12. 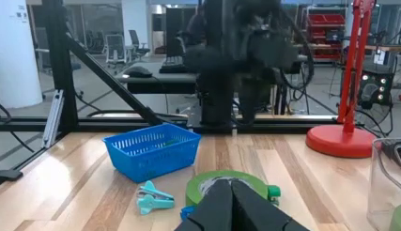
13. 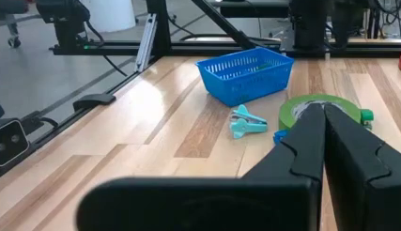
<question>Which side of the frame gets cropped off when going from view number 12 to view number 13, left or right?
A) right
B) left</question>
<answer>A)</answer>
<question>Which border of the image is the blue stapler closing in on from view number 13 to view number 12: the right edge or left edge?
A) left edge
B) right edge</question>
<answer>A)</answer>
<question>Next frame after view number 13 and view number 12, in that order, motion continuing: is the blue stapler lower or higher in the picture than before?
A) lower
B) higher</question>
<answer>A)</answer>
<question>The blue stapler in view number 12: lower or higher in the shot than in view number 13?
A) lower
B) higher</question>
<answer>A)</answer>
